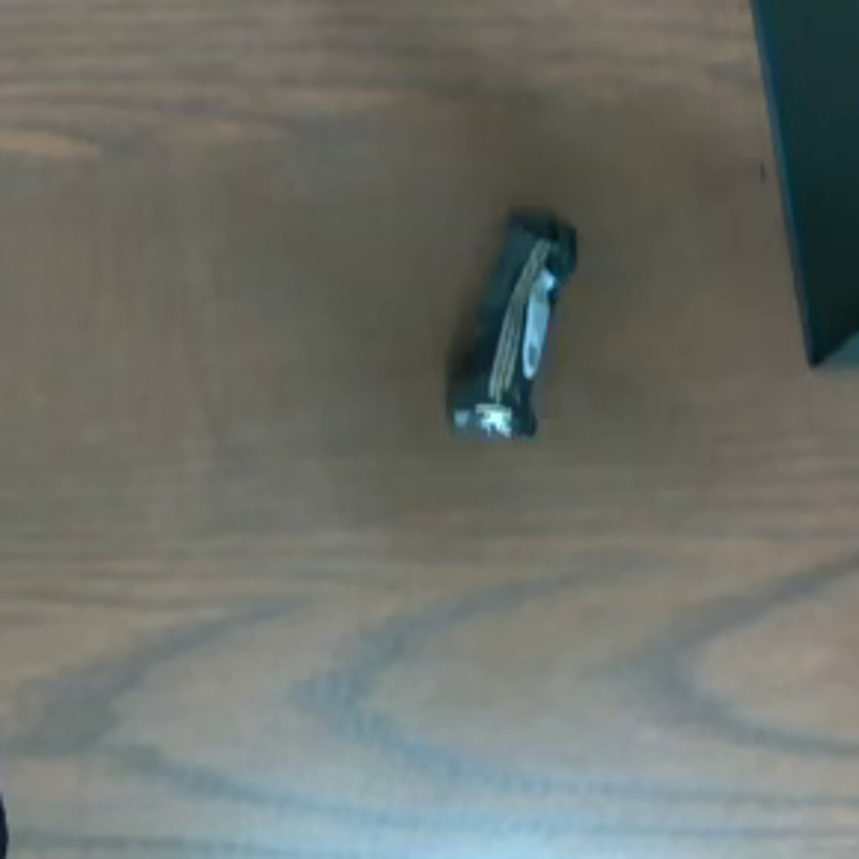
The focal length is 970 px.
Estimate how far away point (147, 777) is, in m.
0.33
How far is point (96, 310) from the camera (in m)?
0.36
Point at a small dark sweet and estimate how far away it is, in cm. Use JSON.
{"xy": [491, 384], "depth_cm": 33.3}
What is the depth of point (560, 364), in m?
0.36
